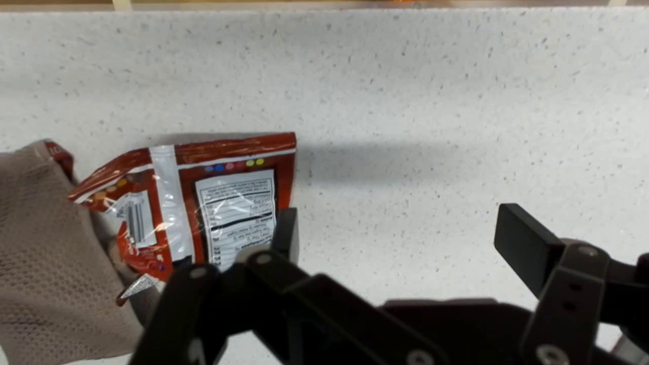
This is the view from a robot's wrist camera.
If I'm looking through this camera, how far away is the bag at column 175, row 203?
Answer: 22.1 centimetres.
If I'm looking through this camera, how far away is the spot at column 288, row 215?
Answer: 14.8 centimetres.
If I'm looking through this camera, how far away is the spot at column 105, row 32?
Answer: 21.7 centimetres.
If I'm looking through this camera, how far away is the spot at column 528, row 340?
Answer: 7.4 centimetres.
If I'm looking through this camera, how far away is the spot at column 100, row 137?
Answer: 25.3 centimetres.
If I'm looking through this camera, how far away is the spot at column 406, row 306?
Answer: 9.7 centimetres.
